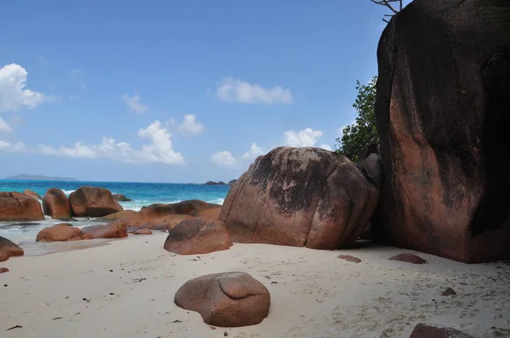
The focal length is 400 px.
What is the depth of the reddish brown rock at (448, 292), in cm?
480.9
